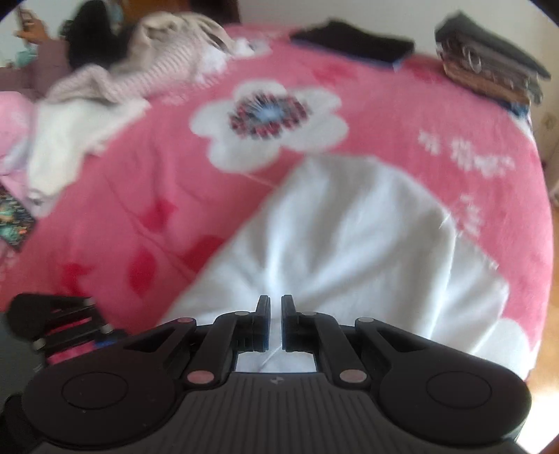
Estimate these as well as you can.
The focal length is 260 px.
[request] What's the range from the camera to point column 191, row 146? Use a full sentence.
[reply] The distance from the camera to point column 191, row 146 is 13.3 inches.
[request] If I'm looking through this camera, how far away is point column 290, row 51? Use a full sentence.
[reply] Looking through the camera, point column 290, row 51 is about 20.5 inches away.
[request] Range to point column 304, row 401? Use a full sentence.
[reply] The image puts point column 304, row 401 at a depth of 1.9 inches.
[request] Is the camera more than 0.97 inches away from point column 176, row 414? True or false?
[reply] True
[request] Along the viewing direction, how far away is point column 218, row 67? Use a full sentence.
[reply] The camera's distance to point column 218, row 67 comes out to 18.5 inches.
